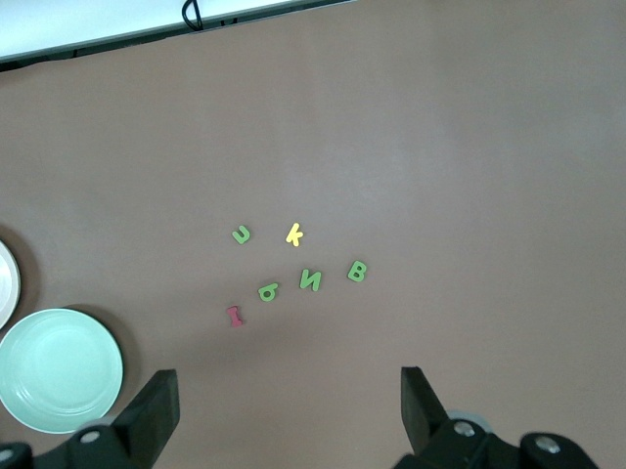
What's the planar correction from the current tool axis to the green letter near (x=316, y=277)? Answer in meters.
0.017 meters to the right, 0.059 meters down

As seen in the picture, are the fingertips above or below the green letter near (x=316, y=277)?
below

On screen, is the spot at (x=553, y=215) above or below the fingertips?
above

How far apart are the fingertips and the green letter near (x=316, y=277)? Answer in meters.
0.448 meters

